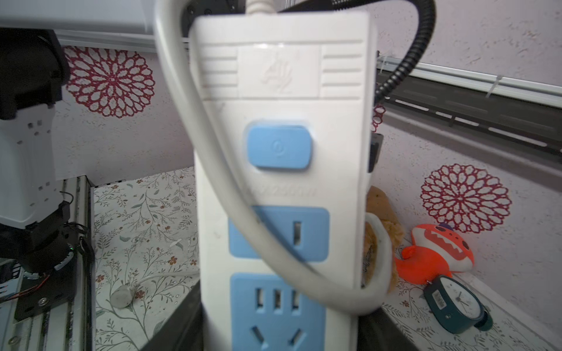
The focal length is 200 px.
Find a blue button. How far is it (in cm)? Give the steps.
Position in the image: (279, 145)
Edge pixels: (247, 147), (311, 147)
Span in pixels = 311 - 247 = 64 px
Actual span ~ 1.9 cm
Distance = focal length * actual span / span in pixels = 200 * 1.9 / 64 = 5.9 cm
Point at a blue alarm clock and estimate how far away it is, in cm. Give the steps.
Position in the image: (459, 311)
Edge pixels: (438, 322), (474, 294)
Span in pixels = sqrt((474 - 438)**2 + (322 - 294)**2) = 46 px
Actual span ~ 9.6 cm
Distance = focal length * actual span / span in pixels = 200 * 9.6 / 46 = 41.7 cm
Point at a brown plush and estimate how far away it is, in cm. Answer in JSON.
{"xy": [379, 207], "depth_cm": 53.3}
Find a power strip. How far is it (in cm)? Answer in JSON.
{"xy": [284, 71], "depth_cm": 5.8}
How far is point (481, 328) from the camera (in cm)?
40.9
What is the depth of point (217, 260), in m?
0.07
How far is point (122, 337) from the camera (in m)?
0.33
